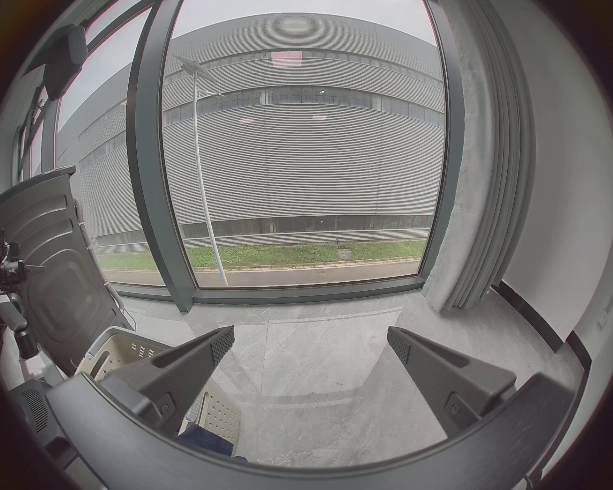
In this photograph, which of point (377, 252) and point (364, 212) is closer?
point (364, 212)

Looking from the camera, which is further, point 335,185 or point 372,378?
point 335,185

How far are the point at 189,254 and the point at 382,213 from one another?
1.04 m

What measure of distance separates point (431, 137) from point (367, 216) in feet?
1.80

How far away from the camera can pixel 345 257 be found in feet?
2.88

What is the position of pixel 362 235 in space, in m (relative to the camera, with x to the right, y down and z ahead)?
(0.289, -0.049, 0.830)

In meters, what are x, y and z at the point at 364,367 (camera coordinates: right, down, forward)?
(0.222, 0.475, 0.531)

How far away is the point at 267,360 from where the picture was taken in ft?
1.88

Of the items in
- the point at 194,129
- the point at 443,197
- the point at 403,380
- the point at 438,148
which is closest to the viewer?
the point at 403,380

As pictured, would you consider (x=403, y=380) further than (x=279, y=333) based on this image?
No

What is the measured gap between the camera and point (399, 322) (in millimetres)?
712

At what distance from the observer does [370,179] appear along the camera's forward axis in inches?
27.91

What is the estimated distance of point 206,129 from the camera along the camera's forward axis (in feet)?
1.80

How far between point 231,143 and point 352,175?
0.54 m

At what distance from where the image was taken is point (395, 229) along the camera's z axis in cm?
83.2

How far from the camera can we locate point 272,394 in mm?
450

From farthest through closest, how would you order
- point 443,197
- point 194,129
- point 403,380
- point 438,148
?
point 443,197 > point 438,148 > point 194,129 > point 403,380

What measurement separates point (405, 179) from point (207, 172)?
36.68 inches

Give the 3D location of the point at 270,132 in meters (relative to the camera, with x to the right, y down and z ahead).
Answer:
(-0.146, -0.459, 0.590)

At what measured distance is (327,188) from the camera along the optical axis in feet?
2.34

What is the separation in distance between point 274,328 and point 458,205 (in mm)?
1010

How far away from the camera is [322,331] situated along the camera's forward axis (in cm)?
70.4

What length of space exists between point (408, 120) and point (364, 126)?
0.24m
